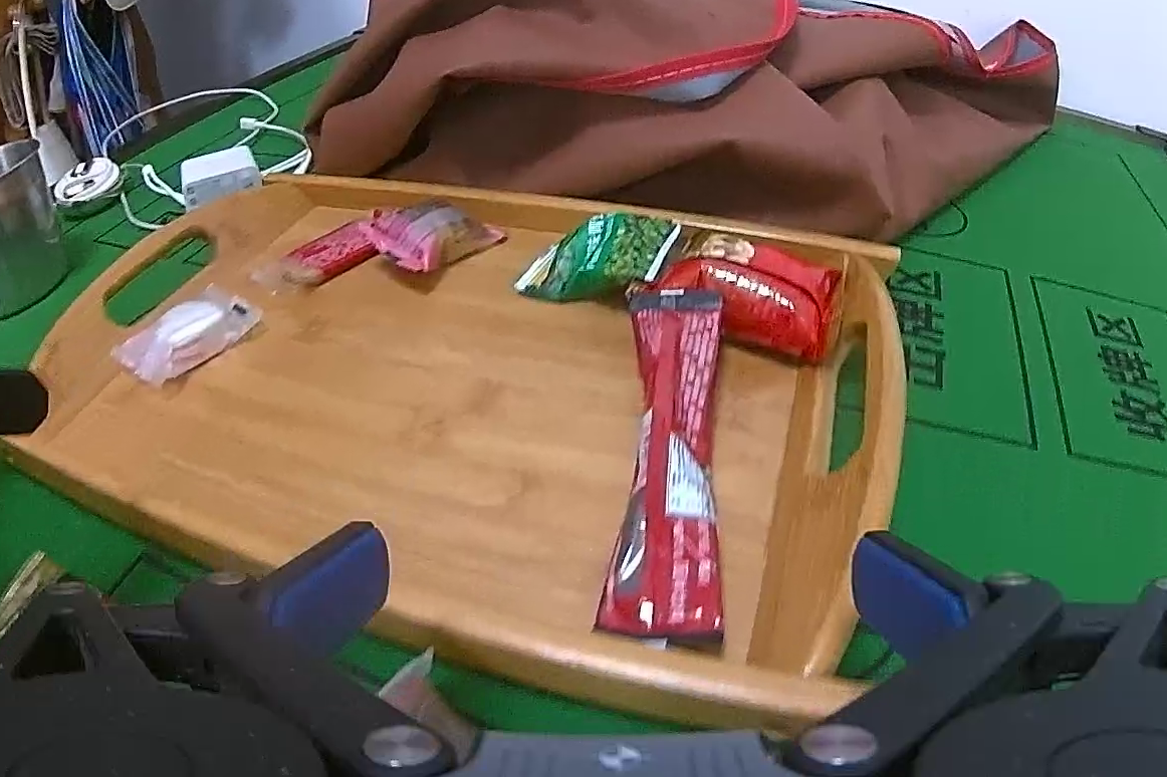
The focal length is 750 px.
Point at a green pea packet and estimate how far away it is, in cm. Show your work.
Location: (612, 252)
Endpoints: (521, 275), (679, 235)
Span in the image = √((679 − 521)² + (275 − 235)²) = 163 px
Real span ≈ 7.6 cm
Distance from the camera = focal length × real span / span in the image = 750 × 7.6 / 163 = 35.0 cm
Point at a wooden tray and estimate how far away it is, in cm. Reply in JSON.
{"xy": [467, 415], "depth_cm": 28.1}
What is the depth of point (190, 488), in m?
0.245
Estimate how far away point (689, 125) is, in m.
0.368
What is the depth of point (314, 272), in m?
0.356
